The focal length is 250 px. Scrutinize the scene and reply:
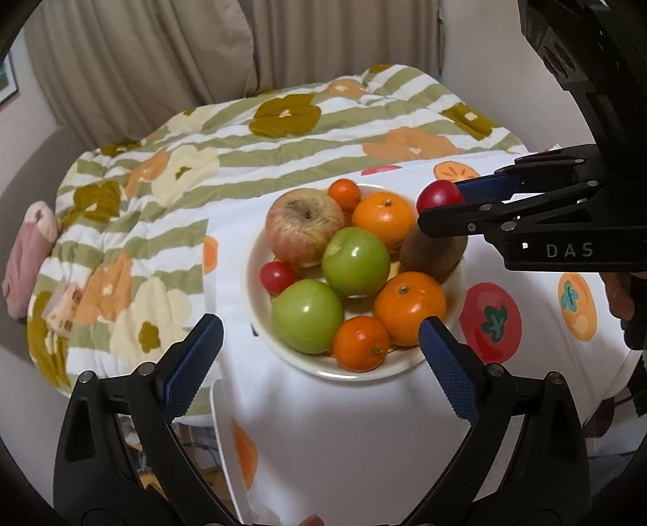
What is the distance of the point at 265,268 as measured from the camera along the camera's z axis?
8.40 inches

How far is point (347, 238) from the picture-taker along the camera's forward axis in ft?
0.59

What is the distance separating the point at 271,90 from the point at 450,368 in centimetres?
128.2

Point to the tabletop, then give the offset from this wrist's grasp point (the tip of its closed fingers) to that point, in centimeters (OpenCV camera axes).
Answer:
(344, 437), offset (1.8, 11.3, 2.3)

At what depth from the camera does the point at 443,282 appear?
0.20m

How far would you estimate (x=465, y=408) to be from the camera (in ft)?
0.21

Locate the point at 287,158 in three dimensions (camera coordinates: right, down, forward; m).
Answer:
(-0.100, -0.256, 0.680)

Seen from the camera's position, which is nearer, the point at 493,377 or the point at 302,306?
the point at 493,377

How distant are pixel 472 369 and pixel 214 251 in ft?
0.90

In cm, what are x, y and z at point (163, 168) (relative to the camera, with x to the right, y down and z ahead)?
(-54.8, -27.3, 70.4)

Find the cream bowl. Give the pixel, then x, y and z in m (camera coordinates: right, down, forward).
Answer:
(254, 308), at (-0.055, 0.049, 0.195)

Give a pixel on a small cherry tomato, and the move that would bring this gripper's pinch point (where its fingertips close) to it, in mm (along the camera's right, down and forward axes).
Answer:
[277, 276], offset (-37, -11, 78)

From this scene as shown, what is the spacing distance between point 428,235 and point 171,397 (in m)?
0.15

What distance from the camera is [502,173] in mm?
129

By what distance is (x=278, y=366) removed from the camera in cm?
19.3

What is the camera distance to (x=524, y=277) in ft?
0.69

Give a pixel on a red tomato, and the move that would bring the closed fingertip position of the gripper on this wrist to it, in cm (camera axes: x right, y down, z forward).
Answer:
(440, 195), offset (7.5, -6.8, 1.3)

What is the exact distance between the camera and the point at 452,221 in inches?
4.89

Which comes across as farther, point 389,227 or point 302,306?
point 389,227

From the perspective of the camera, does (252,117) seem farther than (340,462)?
Yes

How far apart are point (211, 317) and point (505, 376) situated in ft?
0.41

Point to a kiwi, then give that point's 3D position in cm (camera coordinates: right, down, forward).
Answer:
[435,255], at (8.9, 0.6, 18.2)

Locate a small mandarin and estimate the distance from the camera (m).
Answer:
[361,343], 0.149 m
